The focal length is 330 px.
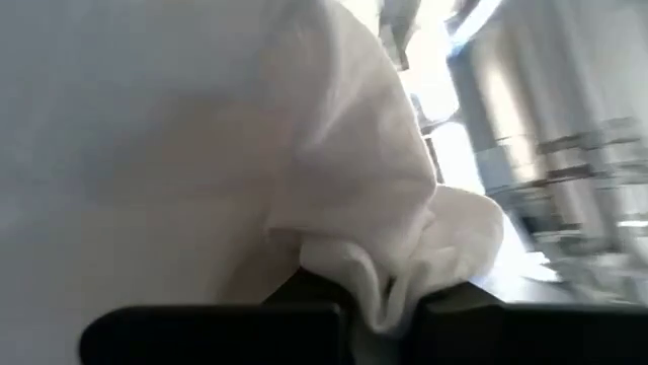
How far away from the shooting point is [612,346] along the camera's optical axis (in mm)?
35

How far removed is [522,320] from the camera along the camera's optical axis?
0.034 m

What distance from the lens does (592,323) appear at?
0.034 m

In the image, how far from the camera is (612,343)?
1.39 inches

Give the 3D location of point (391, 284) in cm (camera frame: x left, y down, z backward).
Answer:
(-1.4, 2.1, -6.8)

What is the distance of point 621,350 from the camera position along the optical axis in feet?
0.117

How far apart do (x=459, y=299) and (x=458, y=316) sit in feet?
0.057

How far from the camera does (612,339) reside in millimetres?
35

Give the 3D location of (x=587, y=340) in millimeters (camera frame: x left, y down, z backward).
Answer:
(-28, 17, -35)

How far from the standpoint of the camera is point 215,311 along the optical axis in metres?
0.035

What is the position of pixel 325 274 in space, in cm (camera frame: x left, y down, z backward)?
(0.0, 1.9, -6.8)

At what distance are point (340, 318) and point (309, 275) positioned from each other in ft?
0.110

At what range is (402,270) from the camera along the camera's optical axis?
2.74 inches

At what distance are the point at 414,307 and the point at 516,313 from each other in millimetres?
25

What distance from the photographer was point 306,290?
0.062 m
